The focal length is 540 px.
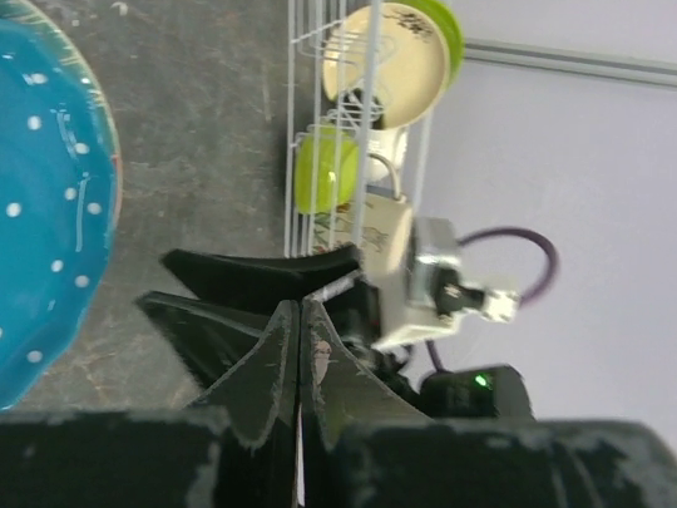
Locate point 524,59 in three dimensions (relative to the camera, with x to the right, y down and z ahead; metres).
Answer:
(0.311, -0.326, 0.919)

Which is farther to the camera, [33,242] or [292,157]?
[292,157]

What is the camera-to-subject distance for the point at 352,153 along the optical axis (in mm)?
630

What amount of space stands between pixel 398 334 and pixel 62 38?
239 millimetres

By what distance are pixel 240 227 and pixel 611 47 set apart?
2.242ft

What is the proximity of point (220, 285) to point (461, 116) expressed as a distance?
0.710 m

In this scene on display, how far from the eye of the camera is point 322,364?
97mm

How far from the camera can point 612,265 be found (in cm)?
83.2

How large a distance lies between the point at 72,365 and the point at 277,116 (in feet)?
1.101

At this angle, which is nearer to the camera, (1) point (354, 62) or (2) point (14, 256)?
(2) point (14, 256)

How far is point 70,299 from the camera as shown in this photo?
31.4 centimetres

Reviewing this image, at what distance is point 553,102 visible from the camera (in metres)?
0.907

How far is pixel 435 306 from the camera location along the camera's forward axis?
0.296 m

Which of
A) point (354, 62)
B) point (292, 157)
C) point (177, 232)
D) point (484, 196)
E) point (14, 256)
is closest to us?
point (14, 256)

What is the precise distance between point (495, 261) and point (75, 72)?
2.347 feet

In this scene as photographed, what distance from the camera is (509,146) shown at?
90.7 cm

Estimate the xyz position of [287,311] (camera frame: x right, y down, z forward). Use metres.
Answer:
(-0.012, 0.014, 0.130)

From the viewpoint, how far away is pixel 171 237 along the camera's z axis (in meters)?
0.457

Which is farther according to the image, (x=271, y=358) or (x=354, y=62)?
(x=354, y=62)

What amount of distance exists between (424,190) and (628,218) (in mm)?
310

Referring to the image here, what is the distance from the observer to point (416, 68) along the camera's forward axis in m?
0.660

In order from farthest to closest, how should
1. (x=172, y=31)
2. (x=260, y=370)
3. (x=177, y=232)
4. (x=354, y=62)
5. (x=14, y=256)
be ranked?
1. (x=354, y=62)
2. (x=177, y=232)
3. (x=172, y=31)
4. (x=14, y=256)
5. (x=260, y=370)

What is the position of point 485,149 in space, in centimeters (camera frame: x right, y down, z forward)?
(24.4, -17.3, 91.4)
